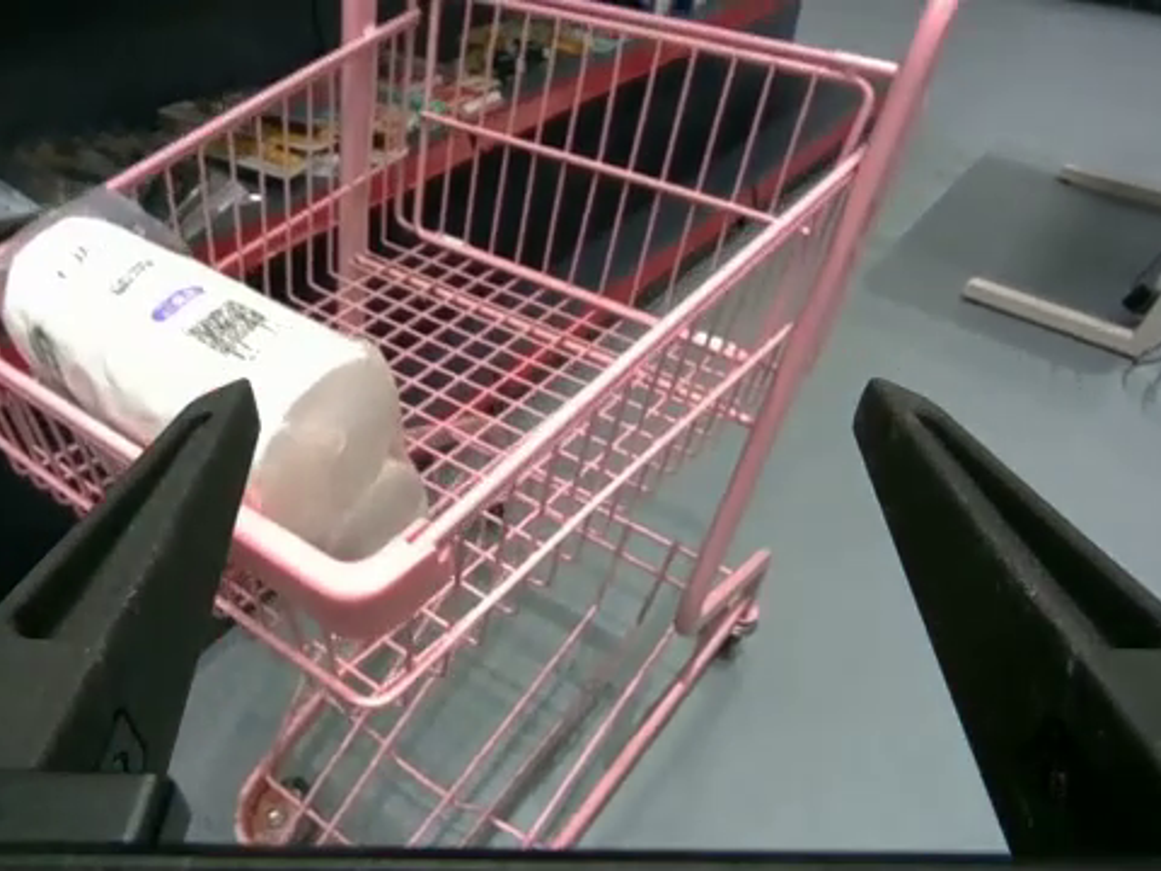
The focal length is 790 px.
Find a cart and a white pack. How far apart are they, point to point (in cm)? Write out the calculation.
Cart: pixel (354, 146), depth ≈ 64.2 cm
White pack: pixel (192, 361), depth ≈ 28.8 cm
Difference in the image plane ≈ 21.2 cm
Depth difference = 64.2 - 28.8 = 35.4 cm
Distance = sqrt(difference in the image plane^2 + depth difference^2) = sqrt(21.2^2 + 35.4^2) = 41.3 cm
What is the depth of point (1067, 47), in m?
2.630
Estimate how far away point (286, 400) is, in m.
0.276
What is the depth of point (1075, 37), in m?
2.684
